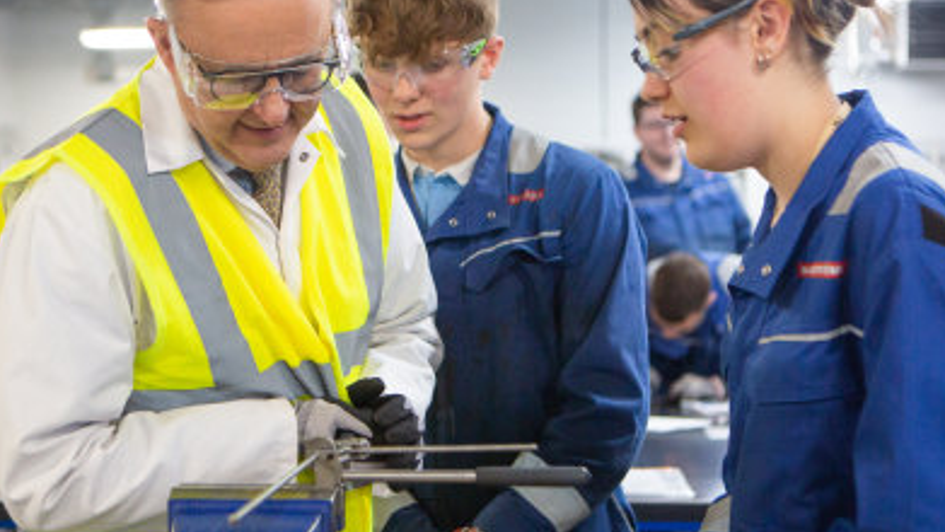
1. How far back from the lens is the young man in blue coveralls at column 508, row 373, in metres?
1.691
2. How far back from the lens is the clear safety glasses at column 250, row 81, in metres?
1.303
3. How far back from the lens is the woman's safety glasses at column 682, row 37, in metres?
1.284
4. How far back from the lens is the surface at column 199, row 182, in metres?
1.328
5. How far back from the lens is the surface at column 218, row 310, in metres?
1.298
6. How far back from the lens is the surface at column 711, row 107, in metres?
1.290
